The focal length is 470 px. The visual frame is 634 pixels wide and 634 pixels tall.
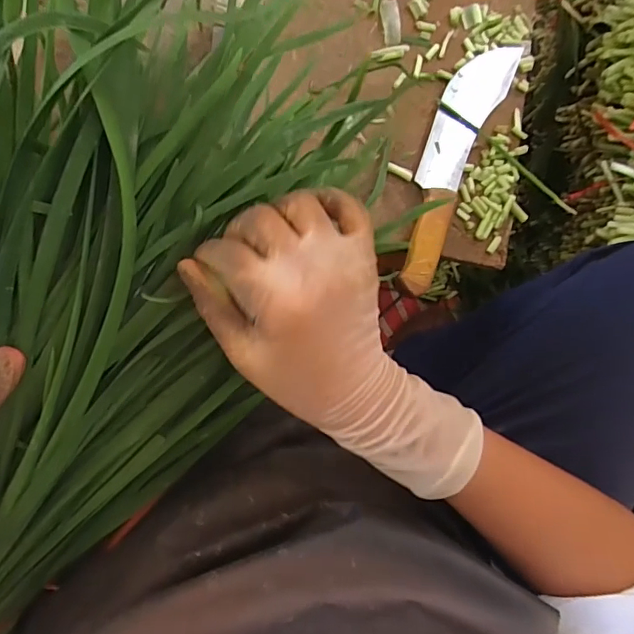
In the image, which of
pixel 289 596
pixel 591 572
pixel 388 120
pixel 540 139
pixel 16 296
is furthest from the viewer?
pixel 540 139

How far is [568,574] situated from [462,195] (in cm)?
36.2

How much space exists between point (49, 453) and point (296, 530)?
0.460ft

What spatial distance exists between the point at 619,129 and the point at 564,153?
0.149 metres

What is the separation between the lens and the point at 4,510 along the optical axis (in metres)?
0.241

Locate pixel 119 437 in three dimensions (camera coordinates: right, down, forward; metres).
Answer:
(-0.108, 0.066, 0.256)

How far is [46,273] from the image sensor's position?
0.224m

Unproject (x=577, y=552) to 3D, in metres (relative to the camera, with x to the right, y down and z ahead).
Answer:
(0.156, 0.141, 0.282)

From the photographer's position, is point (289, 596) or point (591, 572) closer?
point (289, 596)

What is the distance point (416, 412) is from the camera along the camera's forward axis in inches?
10.24

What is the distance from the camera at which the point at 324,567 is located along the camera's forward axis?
0.853 feet

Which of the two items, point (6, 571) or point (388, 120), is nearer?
point (6, 571)

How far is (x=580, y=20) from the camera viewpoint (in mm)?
672

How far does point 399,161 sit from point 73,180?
0.359 m

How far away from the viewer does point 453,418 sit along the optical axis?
10.69 inches

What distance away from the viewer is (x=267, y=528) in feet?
0.912

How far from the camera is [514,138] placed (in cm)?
52.5

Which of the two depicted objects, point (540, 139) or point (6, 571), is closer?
point (6, 571)

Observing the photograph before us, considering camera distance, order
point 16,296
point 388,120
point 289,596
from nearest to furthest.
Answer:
point 16,296
point 289,596
point 388,120

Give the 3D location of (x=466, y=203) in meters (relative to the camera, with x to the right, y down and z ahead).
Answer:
(0.160, -0.122, 0.506)

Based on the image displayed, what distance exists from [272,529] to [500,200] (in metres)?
0.406

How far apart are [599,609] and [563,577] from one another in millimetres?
22

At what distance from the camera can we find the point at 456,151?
1.629 feet
